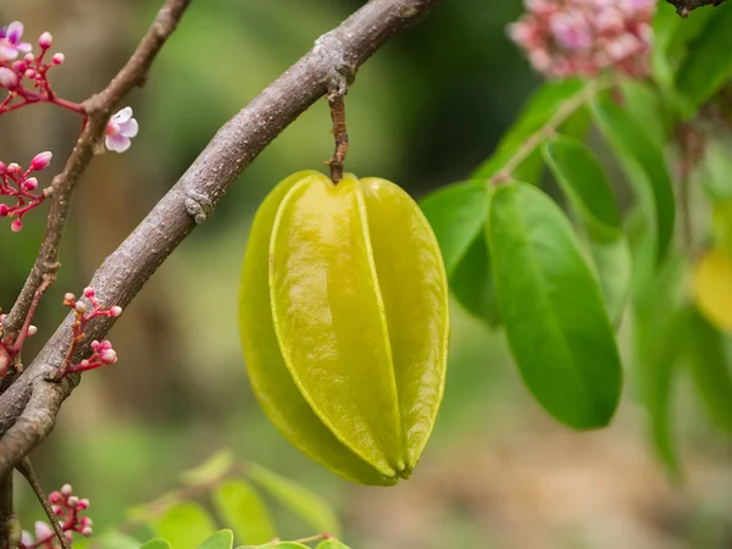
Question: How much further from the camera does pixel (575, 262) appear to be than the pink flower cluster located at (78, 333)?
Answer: It's 102 millimeters deeper.

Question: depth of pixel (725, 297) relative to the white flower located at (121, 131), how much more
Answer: I'd say 205 millimeters.

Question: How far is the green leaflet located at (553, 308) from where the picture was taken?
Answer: Close to 435 millimeters.

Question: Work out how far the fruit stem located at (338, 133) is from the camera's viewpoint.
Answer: Around 375 millimeters.

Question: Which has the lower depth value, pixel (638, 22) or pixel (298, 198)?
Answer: It's pixel (298, 198).

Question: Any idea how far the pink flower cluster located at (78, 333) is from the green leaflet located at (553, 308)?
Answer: Around 165 millimeters.

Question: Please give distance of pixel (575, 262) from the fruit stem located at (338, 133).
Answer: Best guess: 102 millimeters.

